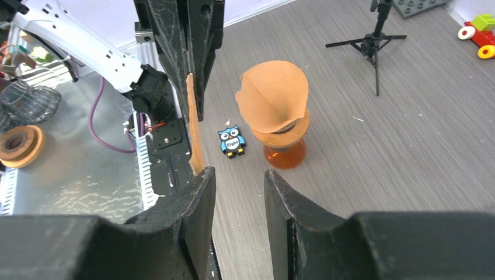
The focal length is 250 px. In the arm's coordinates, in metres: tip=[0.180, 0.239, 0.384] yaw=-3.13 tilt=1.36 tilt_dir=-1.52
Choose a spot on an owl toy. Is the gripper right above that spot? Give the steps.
Owl toy: pixel (232, 145)
Spot straight below the gripper: (273, 242)
Gap right in the picture ≈ -0.078 m
Gap up in the picture ≈ 0.199 m
Picture right, in the arm's axes = (cos(yaw), sin(yaw)) = (cos(-3.13), sin(-3.13)) = (-1.000, -0.012)
Picture up, in the arm's axes = (-sin(yaw), cos(yaw)) = (0.012, -1.000)
Move = gap right · picture right + gap up · picture up = -0.078 · (-1.000, -0.012) + 0.199 · (0.012, -1.000) = (0.080, -0.198) m
Target = tip + move = (0.180, 0.239) + (0.080, -0.198) = (0.260, 0.041) m
Distance to move = √(0.080² + (-0.198)²) = 0.214 m
Lined up (within 0.02 m)? 0.214 ≥ 0.02, so no
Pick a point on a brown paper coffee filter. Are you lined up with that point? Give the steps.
Brown paper coffee filter: pixel (272, 94)
Spot straight below the gripper: (273, 242)
Gap right in the picture ≈ 0.019 m
Gap up in the picture ≈ 0.201 m
Picture right, in the arm's axes = (cos(yaw), sin(yaw)) = (cos(-3.13), sin(-3.13)) = (-1.000, -0.012)
Picture up, in the arm's axes = (-sin(yaw), cos(yaw)) = (0.012, -1.000)
Move = gap right · picture right + gap up · picture up = 0.019 · (-1.000, -0.012) + 0.201 · (0.012, -1.000) = (-0.017, -0.201) m
Target = tip + move = (0.180, 0.239) + (-0.017, -0.201) = (0.163, 0.038) m
Distance to move = √((-0.017)² + (-0.201)²) = 0.202 m
Lined up (within 0.02 m)? 0.202 ≥ 0.02, so no
